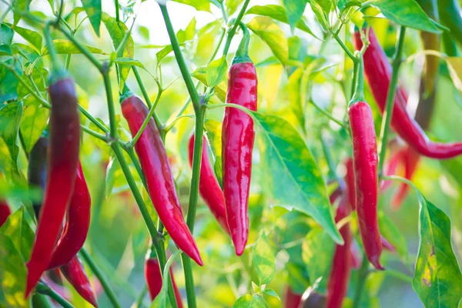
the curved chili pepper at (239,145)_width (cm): 1.8
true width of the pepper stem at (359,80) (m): 0.005
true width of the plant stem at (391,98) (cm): 0.4
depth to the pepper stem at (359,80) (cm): 47.5
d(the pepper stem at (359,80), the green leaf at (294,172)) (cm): 10.1
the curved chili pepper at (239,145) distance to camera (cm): 45.7
